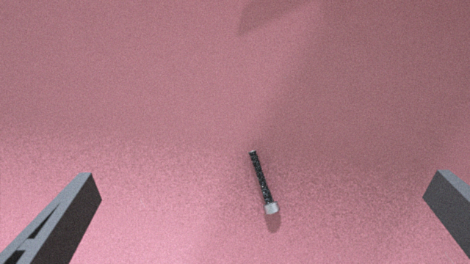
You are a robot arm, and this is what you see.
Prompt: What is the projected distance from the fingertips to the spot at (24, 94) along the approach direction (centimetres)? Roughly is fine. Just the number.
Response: 12

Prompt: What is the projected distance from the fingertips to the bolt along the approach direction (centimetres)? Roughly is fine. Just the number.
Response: 5

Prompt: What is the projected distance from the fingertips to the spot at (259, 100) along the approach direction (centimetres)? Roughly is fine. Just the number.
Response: 9

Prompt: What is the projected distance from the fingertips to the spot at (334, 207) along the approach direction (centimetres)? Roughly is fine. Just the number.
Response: 4

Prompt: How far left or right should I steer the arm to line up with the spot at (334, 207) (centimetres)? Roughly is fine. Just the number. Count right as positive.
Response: +5

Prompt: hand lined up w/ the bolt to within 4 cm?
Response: no

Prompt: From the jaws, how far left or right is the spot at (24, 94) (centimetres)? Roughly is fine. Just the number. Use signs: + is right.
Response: -17

